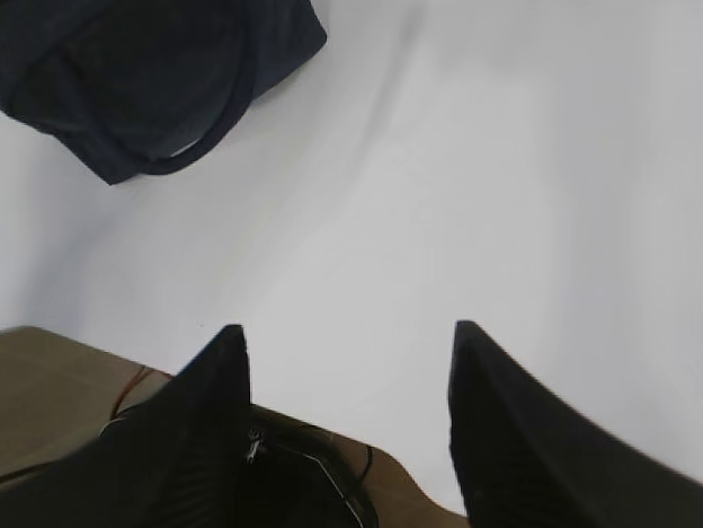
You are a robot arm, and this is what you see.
What's the as-the-crow-flies distance from the surface at column 322, row 392 to the surface at column 110, row 283 (centimetres)? -> 21.3 centimetres
I'd like the distance from the camera to the surface at column 171, row 419. (Unit: centimetres) -> 8.1 centimetres
Can you tell me which is farther away, the surface at column 221, row 451 or the surface at column 322, row 392? -> the surface at column 322, row 392
Estimate how far from the lens the surface at column 110, row 283 is. (Unit: centimetres) -> 49.9 centimetres
The surface at column 500, row 188 from the surface at column 683, row 342, distance (centimetres)? -> 18.8 centimetres
